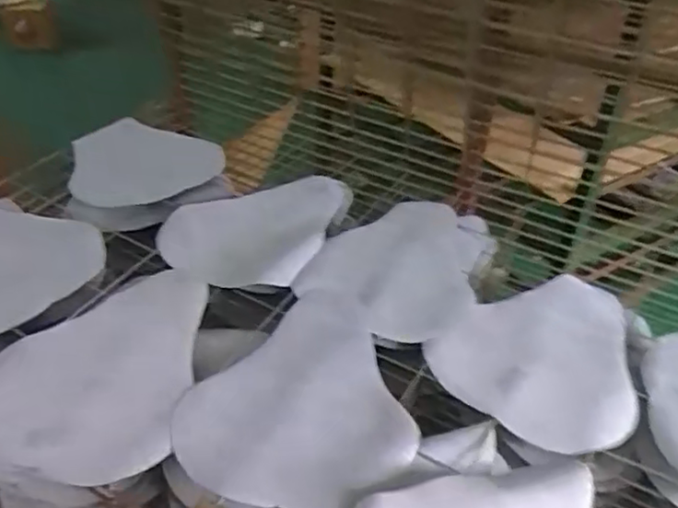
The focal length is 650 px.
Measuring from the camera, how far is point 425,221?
1.03m

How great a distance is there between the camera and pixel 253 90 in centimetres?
124.0

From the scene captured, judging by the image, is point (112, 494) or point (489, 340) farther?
point (489, 340)

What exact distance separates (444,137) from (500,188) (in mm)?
123

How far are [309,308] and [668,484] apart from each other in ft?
1.48

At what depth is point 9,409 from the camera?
2.400ft

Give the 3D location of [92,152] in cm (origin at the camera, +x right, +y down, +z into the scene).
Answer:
(-51.7, -21.4, 137.6)

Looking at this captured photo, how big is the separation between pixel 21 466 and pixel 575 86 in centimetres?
84.2

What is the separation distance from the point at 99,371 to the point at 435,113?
24.31 inches

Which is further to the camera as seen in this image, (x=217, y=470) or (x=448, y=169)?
(x=448, y=169)

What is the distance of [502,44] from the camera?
89.9 cm

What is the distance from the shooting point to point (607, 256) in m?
1.03

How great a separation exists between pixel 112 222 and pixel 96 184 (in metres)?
0.52

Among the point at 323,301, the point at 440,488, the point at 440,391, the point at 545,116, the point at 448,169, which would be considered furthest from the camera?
the point at 448,169

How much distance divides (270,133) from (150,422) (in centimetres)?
71.0

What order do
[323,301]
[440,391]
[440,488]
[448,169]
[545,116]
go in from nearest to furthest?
[440,488] < [440,391] < [323,301] < [545,116] < [448,169]

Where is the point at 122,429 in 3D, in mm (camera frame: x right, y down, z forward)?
(-231, 188, 702)

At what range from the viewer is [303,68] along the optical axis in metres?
1.12

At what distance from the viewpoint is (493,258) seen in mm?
1007

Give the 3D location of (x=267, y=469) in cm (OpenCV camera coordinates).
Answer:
(-7.3, 22.0, 66.6)

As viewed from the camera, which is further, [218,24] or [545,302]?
[218,24]

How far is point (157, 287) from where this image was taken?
87.0 centimetres

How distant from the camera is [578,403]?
2.412ft
